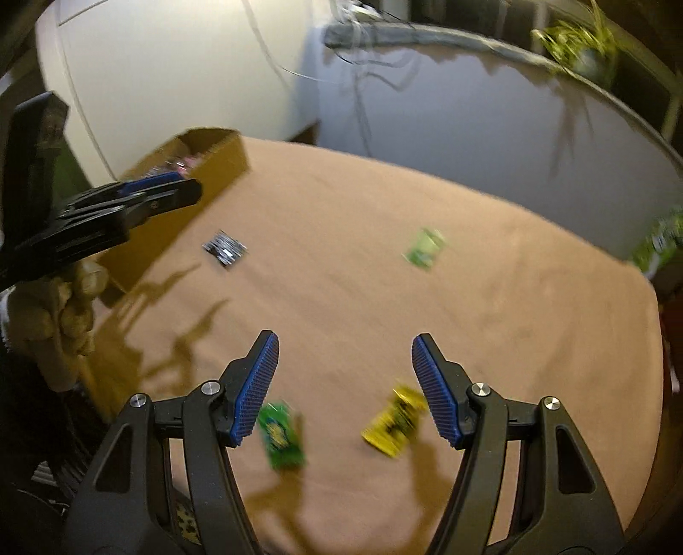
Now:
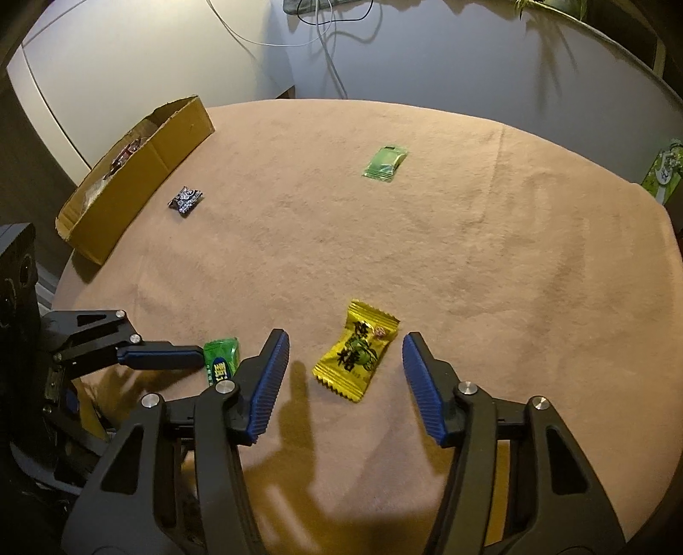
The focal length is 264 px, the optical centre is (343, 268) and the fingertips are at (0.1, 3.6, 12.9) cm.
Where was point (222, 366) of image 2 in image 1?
[280, 428]
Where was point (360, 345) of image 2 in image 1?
[401, 417]
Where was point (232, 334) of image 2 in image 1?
[286, 400]
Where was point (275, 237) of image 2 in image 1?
[326, 313]
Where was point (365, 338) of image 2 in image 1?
[406, 412]
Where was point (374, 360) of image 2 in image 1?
[411, 429]
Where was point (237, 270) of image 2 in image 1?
[290, 340]
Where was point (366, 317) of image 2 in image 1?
[408, 397]
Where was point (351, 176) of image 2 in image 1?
[394, 258]
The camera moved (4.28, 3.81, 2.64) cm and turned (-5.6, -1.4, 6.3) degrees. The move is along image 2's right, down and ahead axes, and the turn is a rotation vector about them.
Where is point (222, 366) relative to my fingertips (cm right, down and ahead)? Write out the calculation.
Match in image 1: (280, 428)
Lens distortion: too large to triangulate
Estimated depth ≈ 13.2 cm
Right of the camera ≈ -6.9 cm
Down from the camera ≈ 5.6 cm
From the fingertips = (right, down, depth) − fingertips = (-6.9, 5.6, 13.2) − (0.1, 3.6, 12.9) = (-7.0, 2.0, 0.3) cm
Is that point where the fingertips would close? no
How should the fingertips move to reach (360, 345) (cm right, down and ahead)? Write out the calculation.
Match in image 1: (401, 417)
Lens distortion: too large to triangulate
Estimated depth ≈ 12.5 cm
Right of the camera ≈ 0.8 cm
Down from the camera ≈ 3.8 cm
From the fingertips = (right, down, depth) − fingertips = (0.8, 3.8, 12.5) − (0.1, 3.6, 12.9) = (0.7, 0.2, -0.4) cm
Is that point where the fingertips would close? yes
